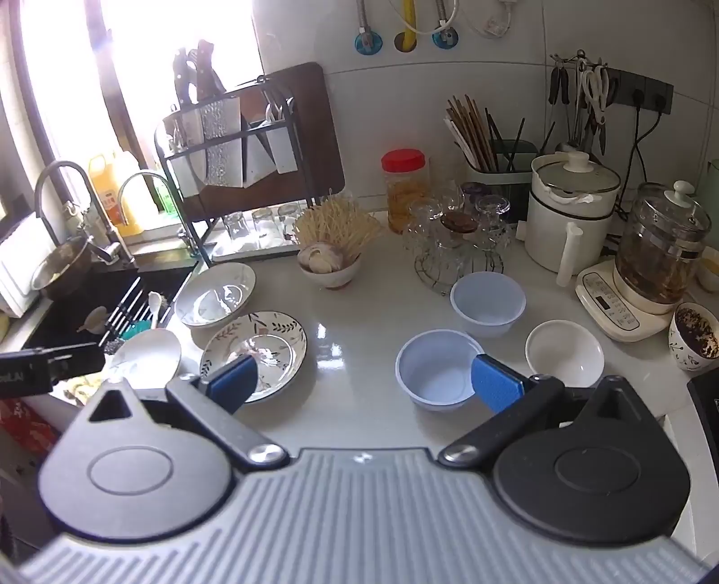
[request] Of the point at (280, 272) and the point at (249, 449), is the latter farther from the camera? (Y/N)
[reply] N
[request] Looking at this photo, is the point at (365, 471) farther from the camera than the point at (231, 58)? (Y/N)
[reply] N
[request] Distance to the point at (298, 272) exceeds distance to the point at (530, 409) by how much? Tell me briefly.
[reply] Depth difference is 60.7 cm.
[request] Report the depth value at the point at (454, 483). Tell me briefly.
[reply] About 4.7 cm from the camera.
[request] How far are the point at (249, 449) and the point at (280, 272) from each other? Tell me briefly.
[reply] About 64.5 cm apart.
